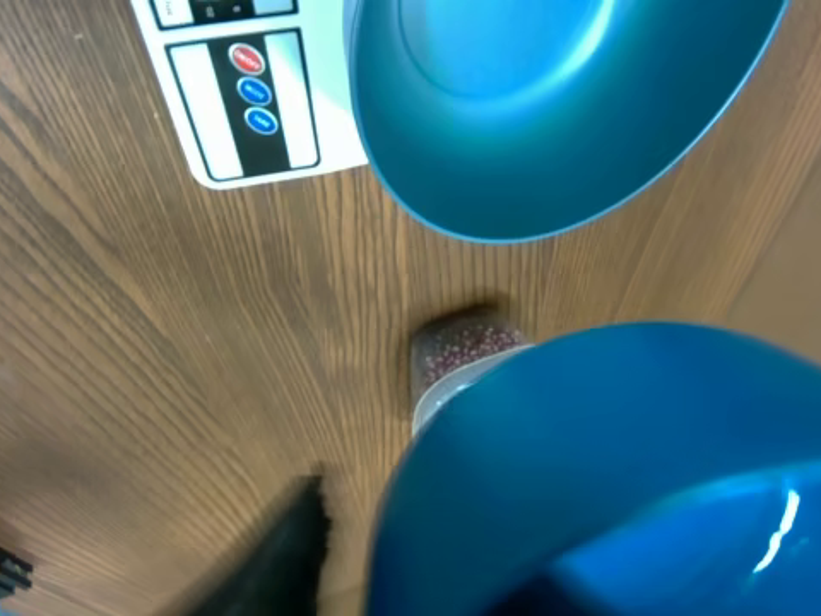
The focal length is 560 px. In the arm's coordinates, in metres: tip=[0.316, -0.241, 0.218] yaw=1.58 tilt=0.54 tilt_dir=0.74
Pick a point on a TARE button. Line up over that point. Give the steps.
TARE button: at (248, 60)
Where the gripper would land: (210, 29)
Gap right in the picture ~ 0.012 m
Gap up in the picture ~ -0.013 m
Picture right, in the arm's axes = (cos(yaw), sin(yaw)) = (cos(1.58), sin(1.58)) = (-0.009, 1.000)
Picture up, in the arm's axes = (-sin(yaw), cos(yaw)) = (-1.000, -0.009)
Move = gap right * picture right + gap up * picture up = 0.012 * (-0.009, 1.000) + (-0.013) * (-1.000, -0.009) = (0.013, 0.012) m
Goal = tip + move = (0.316, -0.241) + (0.013, 0.012) = (0.329, -0.229) m
Distance to move = sqrt(0.013**2 + 0.012**2) = 0.018 m
Lined up before moving (within 0.02 m)? 0.018 < 0.02, so yes
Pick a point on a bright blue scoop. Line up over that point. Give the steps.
Bright blue scoop: at (532, 101)
Where the gripper would land: (210, 29)
Gap right in the picture ~ 0.139 m
Gap up in the picture ~ -0.040 m
Picture right, in the arm's axes = (cos(yaw), sin(yaw)) = (cos(1.58), sin(1.58)) = (-0.009, 1.000)
Picture up, in the arm's axes = (-sin(yaw), cos(yaw)) = (-1.000, -0.009)
Move = gap right * picture right + gap up * picture up = 0.139 * (-0.009, 1.000) + (-0.040) * (-1.000, -0.009) = (0.039, 0.139) m
Goal = tip + move = (0.316, -0.241) + (0.039, 0.139) = (0.355, -0.102) m
Distance to move = sqrt(0.039**2 + 0.139**2) = 0.144 m
Lined up before moving (within 0.02 m)? 0.144 >= 0.02, so no
